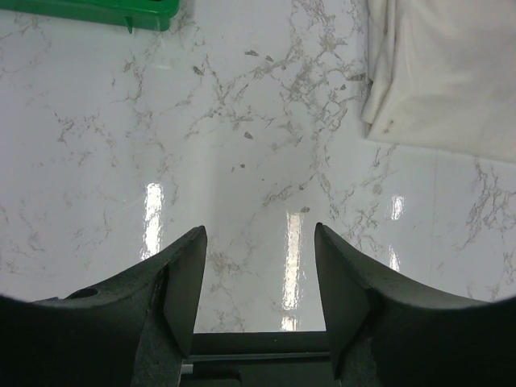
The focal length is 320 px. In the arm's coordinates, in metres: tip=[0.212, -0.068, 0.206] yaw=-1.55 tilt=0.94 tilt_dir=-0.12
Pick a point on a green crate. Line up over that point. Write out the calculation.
Green crate: at (133, 14)
Where the gripper would land: (227, 221)
Error right in the picture ≈ -0.086 m
Error up in the picture ≈ 0.182 m
Picture right, in the arm's axes = (cos(yaw), sin(yaw)) = (cos(-1.55), sin(-1.55)) = (0.021, -1.000)
Picture up, in the arm's axes = (-sin(yaw), cos(yaw)) = (1.000, 0.021)
Move = error right × picture right + error up × picture up = -0.086 × (0.021, -1.000) + 0.182 × (1.000, 0.021) = (0.180, 0.090) m
Goal = tip + move = (0.212, -0.068) + (0.180, 0.090) = (0.392, 0.022) m
Distance to move = √(0.180² + 0.090²) = 0.201 m
Lined up before moving (within 0.02 m)? 0.201 ≥ 0.02, so no
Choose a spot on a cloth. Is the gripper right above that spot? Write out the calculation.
Cloth: at (441, 60)
Where the gripper would land: (227, 221)
Error right in the picture ≈ 0.267 m
Error up in the picture ≈ 0.197 m
Picture right, in the arm's axes = (cos(yaw), sin(yaw)) = (cos(-1.55), sin(-1.55)) = (0.021, -1.000)
Picture up, in the arm's axes = (-sin(yaw), cos(yaw)) = (1.000, 0.021)
Move = error right × picture right + error up × picture up = 0.267 × (0.021, -1.000) + 0.197 × (1.000, 0.021) = (0.203, -0.263) m
Goal = tip + move = (0.212, -0.068) + (0.203, -0.263) = (0.415, -0.331) m
Distance to move = √(0.203² + (-0.263)²) = 0.332 m
Lined up (within 0.02 m)? 0.332 ≥ 0.02, so no
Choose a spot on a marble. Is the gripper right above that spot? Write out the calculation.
Marble: at (218, 121)
Where the gripper would land: (227, 221)
Error right in the picture ≈ -0.010 m
Error up in the picture ≈ 0.108 m
Picture right, in the arm's axes = (cos(yaw), sin(yaw)) = (cos(-1.55), sin(-1.55)) = (0.021, -1.000)
Picture up, in the arm's axes = (-sin(yaw), cos(yaw)) = (1.000, 0.021)
Move = error right × picture right + error up × picture up = -0.010 × (0.021, -1.000) + 0.108 × (1.000, 0.021) = (0.108, 0.012) m
Goal = tip + move = (0.212, -0.068) + (0.108, 0.012) = (0.320, -0.056) m
Distance to move = √(0.108² + 0.012²) = 0.109 m
Lined up (within 0.02 m)? 0.109 ≥ 0.02, so no
